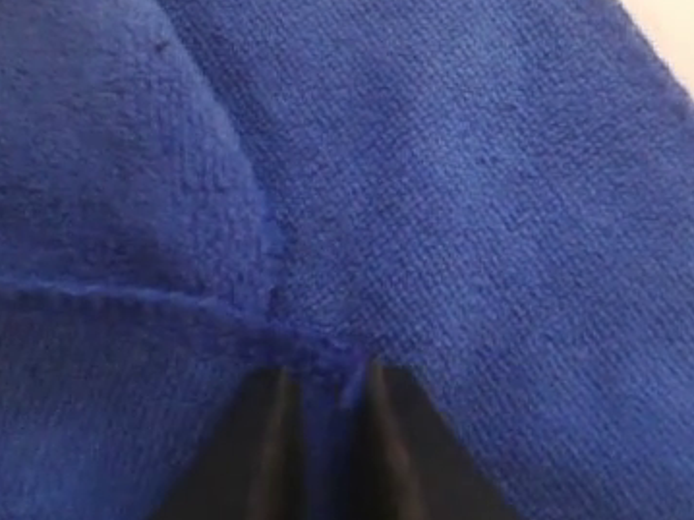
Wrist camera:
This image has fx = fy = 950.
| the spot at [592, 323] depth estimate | 0.123 m |
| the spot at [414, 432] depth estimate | 0.099 m |
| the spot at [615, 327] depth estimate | 0.123 m |
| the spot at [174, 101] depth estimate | 0.125 m |
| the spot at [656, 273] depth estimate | 0.125 m |
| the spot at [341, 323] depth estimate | 0.122 m |
